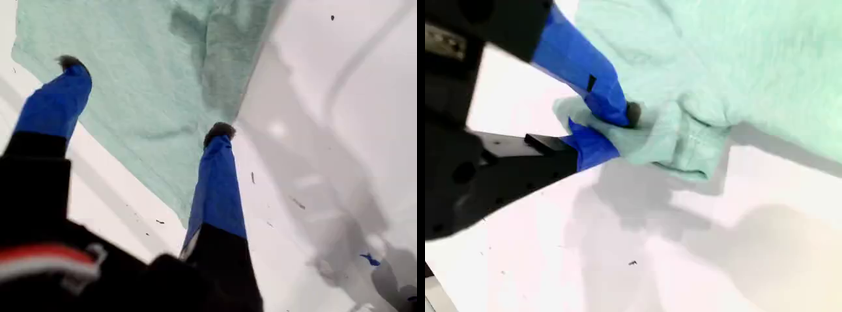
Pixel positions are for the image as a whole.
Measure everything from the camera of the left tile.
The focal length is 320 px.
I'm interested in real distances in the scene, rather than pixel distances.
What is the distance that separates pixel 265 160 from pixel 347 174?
59 mm

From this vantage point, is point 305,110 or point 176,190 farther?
point 176,190

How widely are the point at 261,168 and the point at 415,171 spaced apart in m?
0.103

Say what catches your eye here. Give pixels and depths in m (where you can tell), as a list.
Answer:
- tshirt [130,64]
- table [325,97]: 0.211 m

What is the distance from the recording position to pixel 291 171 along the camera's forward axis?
246 mm

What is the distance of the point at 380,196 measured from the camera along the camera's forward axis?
228mm

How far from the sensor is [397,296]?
0.850 feet

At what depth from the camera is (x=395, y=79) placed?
0.191 m

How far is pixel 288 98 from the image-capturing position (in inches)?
8.67

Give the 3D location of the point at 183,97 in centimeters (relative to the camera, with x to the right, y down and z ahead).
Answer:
(-1.9, -4.7, 25.4)

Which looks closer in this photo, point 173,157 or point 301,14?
point 301,14

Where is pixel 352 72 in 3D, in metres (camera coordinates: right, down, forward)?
(0.090, -0.052, 0.198)

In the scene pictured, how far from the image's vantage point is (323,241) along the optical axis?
264 millimetres

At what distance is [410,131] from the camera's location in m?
0.201

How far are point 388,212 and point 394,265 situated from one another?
0.049 m

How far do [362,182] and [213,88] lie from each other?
127mm

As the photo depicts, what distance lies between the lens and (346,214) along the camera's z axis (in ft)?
0.802
